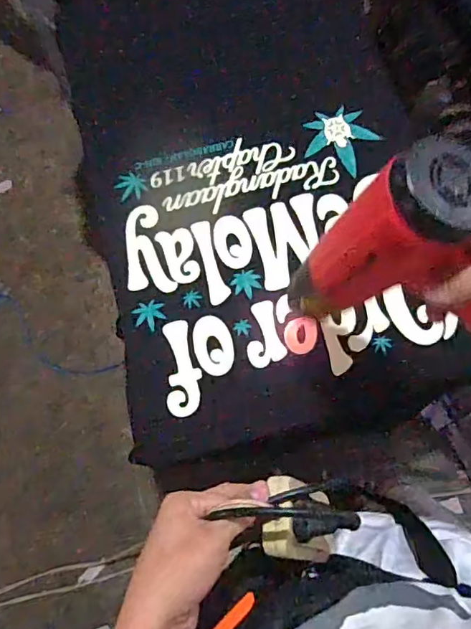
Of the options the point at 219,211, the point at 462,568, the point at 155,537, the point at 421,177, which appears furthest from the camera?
the point at 219,211

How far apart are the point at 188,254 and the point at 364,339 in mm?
221

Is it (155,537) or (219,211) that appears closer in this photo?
(155,537)

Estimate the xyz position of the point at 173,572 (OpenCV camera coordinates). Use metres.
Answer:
(-0.042, 0.173, 0.365)

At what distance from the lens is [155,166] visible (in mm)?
634

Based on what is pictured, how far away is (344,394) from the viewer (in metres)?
0.570

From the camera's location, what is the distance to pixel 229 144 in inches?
25.13

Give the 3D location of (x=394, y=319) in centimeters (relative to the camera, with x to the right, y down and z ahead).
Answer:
(17.7, 0.5, 58.0)

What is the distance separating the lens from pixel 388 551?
51.7cm

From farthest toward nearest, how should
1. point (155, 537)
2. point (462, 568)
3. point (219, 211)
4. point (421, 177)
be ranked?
1. point (219, 211)
2. point (462, 568)
3. point (155, 537)
4. point (421, 177)

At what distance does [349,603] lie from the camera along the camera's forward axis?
41.7cm

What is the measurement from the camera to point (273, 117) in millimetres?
650

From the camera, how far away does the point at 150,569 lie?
0.373 metres

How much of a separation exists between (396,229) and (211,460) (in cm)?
33.4

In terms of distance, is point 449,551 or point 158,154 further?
point 158,154

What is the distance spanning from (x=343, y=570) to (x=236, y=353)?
0.747ft

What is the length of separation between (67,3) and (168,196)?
0.355 m

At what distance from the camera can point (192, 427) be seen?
0.561m

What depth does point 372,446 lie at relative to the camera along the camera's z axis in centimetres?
56.4

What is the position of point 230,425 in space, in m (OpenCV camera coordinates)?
(-0.005, 0.117, 0.562)

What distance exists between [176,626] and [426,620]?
0.179 m

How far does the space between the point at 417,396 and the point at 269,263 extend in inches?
8.59
